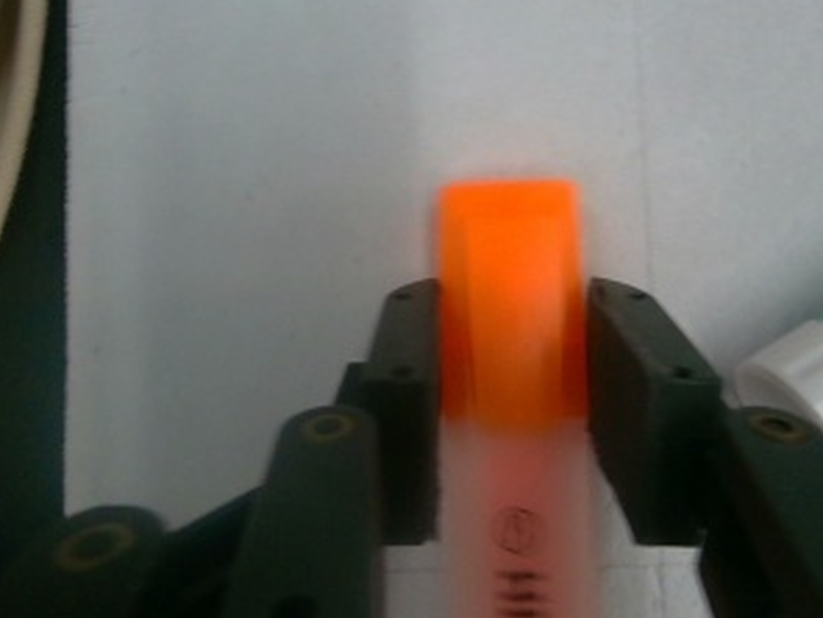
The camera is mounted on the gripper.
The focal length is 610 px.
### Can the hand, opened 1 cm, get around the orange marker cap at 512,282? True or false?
false

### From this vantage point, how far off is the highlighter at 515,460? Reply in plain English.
Measured from the camera, the highlighter at 515,460 is 9.1 cm away.

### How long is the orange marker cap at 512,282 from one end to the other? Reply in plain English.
A ruler laid along the orange marker cap at 512,282 would read about 3.6 cm.

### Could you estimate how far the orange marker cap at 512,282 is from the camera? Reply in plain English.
The camera is separated from the orange marker cap at 512,282 by 8.7 cm.

